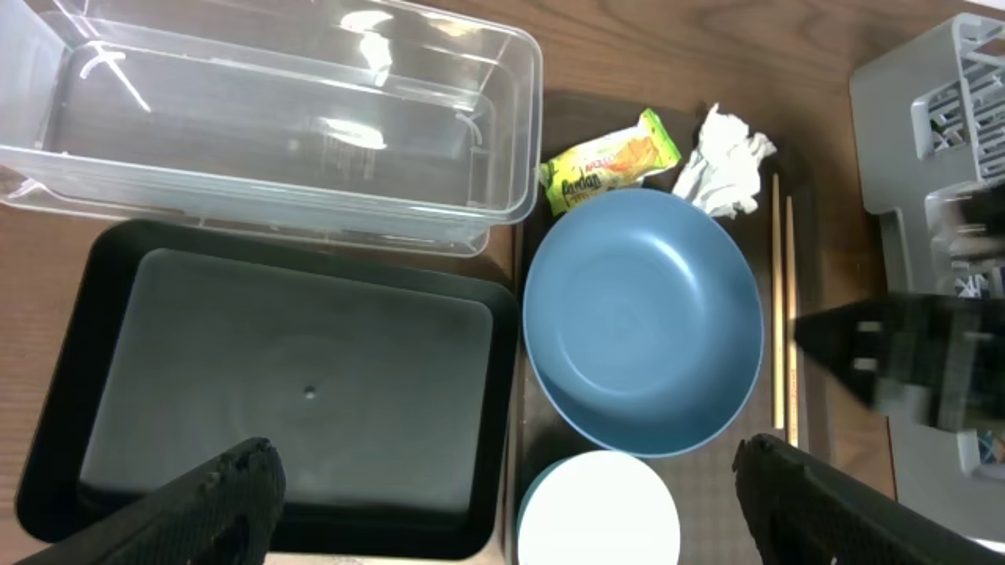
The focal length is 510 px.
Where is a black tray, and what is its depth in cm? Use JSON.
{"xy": [242, 338], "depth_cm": 34.8}
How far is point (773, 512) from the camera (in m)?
0.083
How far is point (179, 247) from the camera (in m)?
0.344
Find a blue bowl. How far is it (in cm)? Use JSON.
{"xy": [644, 319], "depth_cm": 42.5}
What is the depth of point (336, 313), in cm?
36.7
